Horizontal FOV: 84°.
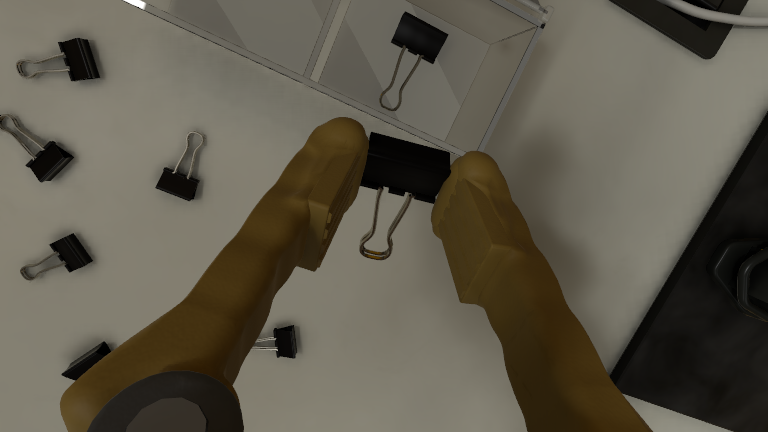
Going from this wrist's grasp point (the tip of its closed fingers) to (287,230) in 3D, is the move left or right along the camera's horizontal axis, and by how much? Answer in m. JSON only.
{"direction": "left", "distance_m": 0.026}

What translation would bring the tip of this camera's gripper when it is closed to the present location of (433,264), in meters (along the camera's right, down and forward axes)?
(0.026, 0.043, 0.138)

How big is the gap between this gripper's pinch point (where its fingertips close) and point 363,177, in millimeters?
12

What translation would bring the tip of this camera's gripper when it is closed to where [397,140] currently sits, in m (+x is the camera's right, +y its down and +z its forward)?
(-0.001, -0.011, -0.003)

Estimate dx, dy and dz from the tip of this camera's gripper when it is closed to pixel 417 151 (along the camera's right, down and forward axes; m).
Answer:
(0.005, -0.007, -0.004)

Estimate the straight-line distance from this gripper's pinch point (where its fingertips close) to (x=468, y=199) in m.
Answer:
0.026

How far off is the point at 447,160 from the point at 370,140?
0.96 inches

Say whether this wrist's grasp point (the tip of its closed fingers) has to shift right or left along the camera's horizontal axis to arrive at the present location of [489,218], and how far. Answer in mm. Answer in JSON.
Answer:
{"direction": "right", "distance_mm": 21}

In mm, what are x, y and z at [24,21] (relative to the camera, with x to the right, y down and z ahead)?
(-182, -99, 217)

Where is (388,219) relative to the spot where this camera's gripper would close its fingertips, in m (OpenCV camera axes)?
(-0.003, 0.015, 0.128)

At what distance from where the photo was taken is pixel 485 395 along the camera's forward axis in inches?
11.93

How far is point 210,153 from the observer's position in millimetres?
243

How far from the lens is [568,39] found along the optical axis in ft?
0.809

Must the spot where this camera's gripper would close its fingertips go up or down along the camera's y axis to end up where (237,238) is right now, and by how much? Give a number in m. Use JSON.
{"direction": "down", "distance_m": 0.017}

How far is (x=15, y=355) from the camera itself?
10.29 inches

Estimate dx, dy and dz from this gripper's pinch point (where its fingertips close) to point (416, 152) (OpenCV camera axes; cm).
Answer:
(0.4, -0.7, -0.5)

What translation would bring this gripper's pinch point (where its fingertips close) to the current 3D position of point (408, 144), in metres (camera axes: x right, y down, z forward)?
(0.002, -0.010, -0.003)

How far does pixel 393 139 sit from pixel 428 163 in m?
0.014

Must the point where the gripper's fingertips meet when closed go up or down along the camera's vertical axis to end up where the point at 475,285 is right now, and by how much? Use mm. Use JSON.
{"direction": "down", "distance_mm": 30}
